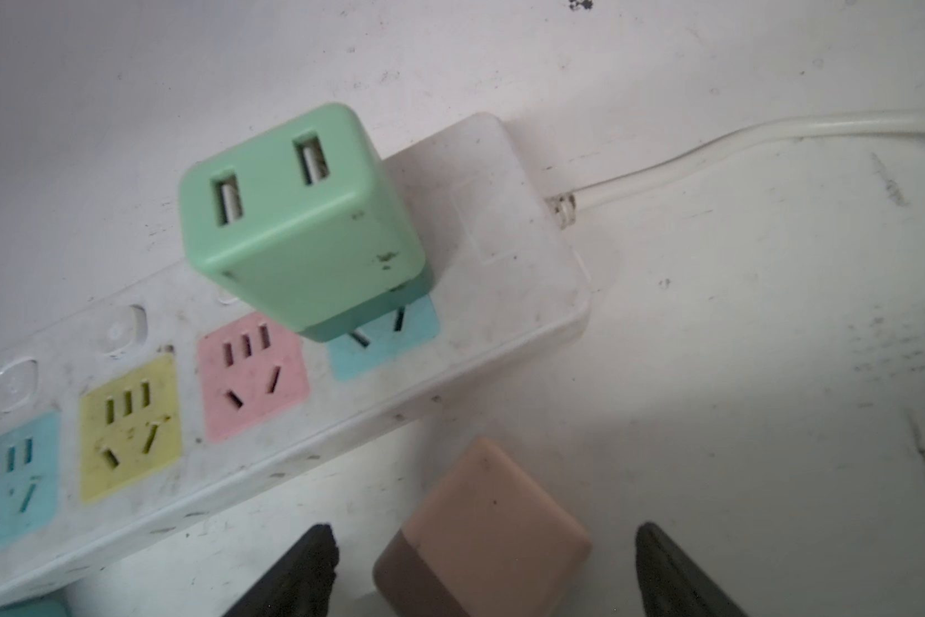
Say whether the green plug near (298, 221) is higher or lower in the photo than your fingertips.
higher
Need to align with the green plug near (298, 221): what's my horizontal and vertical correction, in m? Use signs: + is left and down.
(0.034, -0.072)
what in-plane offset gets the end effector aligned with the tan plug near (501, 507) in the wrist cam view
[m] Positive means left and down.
(-0.006, -0.004)
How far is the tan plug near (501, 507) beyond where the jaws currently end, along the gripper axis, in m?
0.007
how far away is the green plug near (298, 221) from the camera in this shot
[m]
0.071
